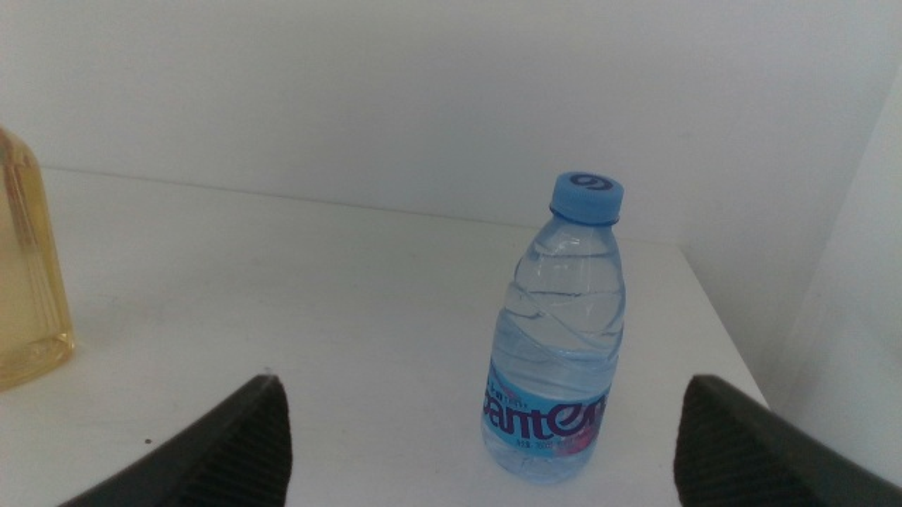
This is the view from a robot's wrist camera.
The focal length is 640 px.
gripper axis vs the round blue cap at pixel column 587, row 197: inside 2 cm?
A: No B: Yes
A
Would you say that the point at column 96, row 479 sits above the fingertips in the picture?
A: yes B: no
B
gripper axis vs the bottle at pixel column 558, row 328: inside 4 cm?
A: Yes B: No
B
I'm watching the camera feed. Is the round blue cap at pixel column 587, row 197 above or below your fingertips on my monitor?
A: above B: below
A
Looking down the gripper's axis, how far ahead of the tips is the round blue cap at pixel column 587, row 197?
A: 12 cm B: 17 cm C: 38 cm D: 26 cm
B
